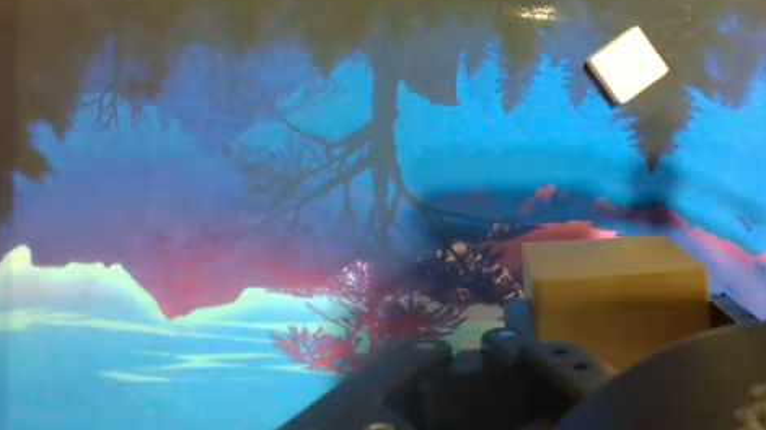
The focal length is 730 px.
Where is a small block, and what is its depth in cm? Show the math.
Position in the image: (629, 67)
Edges: (601, 85), (652, 47)
Apparent size = √((652 − 601)² + (85 − 47)²) = 64 px
Physical size ≈ 3.3 cm
Depth = focal length × physical size / apparent size = 730 × 3.3 / 64 = 37.6 cm
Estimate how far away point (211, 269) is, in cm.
43.2
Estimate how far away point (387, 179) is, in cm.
42.6
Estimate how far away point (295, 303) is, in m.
0.433
